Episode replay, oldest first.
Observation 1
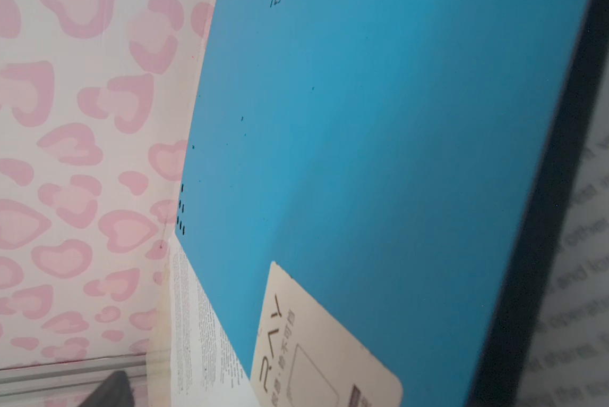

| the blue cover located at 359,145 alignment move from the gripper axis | Right 2.9 centimetres; up 4.6 centimetres. |
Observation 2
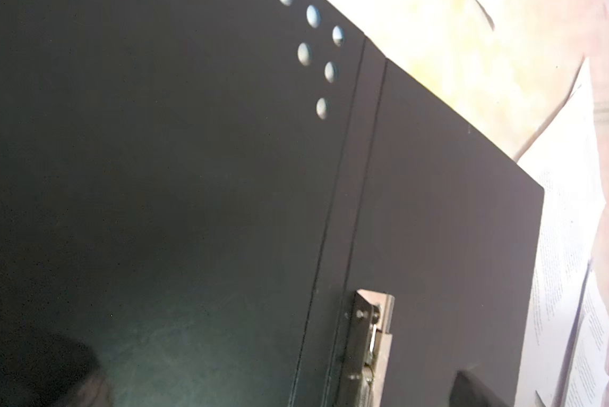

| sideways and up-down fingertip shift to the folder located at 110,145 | Left 4.4 centimetres; up 5.4 centimetres. |
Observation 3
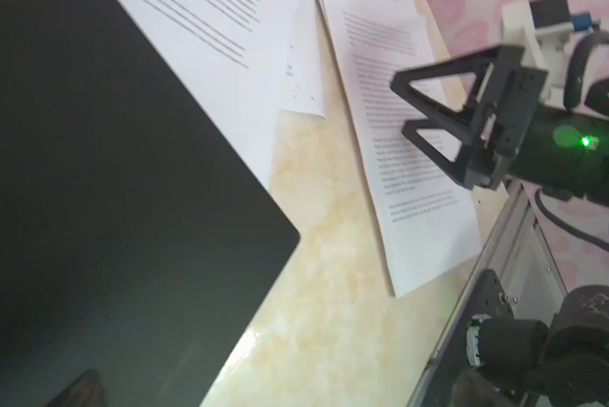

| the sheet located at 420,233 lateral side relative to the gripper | Right. |
